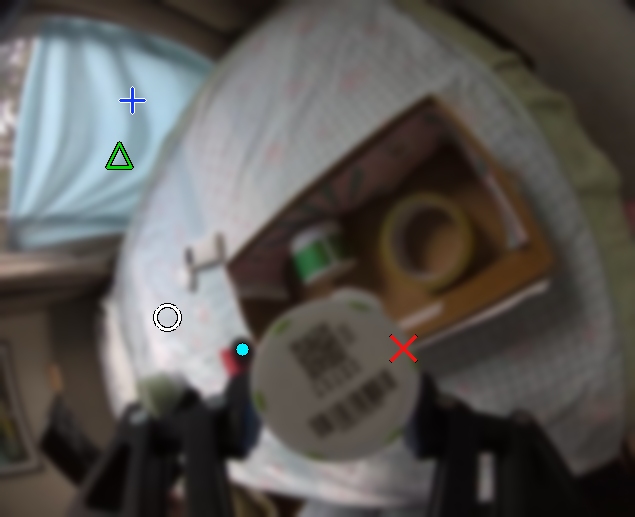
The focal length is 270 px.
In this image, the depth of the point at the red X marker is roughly 69 millimeters.
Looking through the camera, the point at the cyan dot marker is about 436 millimeters away.
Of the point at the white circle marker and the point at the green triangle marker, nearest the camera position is the point at the white circle marker.
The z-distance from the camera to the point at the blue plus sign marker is 664 millimeters.
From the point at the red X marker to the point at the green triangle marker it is 1214 millimeters.
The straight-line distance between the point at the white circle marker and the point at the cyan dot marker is 407 millimeters.
